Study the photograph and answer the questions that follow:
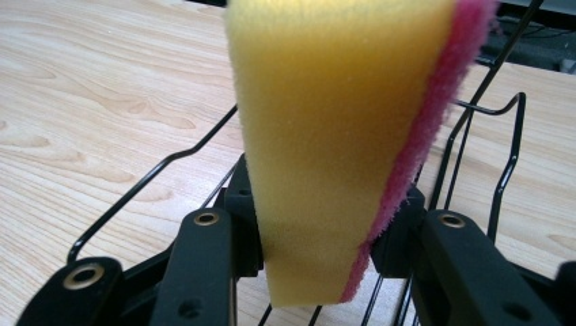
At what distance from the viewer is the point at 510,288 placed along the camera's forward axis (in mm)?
49

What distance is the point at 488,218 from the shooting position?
0.176 metres

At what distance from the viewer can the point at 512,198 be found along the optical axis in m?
0.183

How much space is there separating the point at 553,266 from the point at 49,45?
0.460 meters

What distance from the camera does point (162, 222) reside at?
0.181 metres

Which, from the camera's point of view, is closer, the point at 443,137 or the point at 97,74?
the point at 443,137

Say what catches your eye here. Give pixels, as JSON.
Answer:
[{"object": "yellow sponge", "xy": [326, 136]}, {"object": "wire rack", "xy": [515, 143]}]

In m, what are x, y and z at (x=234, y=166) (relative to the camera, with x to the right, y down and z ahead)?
(-0.037, 0.003, 0.203)

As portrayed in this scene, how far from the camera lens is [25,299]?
0.511 ft

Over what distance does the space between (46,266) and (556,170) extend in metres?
0.321

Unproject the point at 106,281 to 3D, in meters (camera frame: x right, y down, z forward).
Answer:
(-0.033, 0.022, 0.054)

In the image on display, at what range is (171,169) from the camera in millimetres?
205

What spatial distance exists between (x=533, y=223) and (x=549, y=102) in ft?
0.404

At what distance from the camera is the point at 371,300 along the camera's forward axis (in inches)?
5.87

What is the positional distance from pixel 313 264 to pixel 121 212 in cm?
16.0

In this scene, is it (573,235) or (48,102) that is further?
(48,102)

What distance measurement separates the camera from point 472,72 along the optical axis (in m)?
0.260

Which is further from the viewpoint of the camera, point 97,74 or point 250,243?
point 97,74
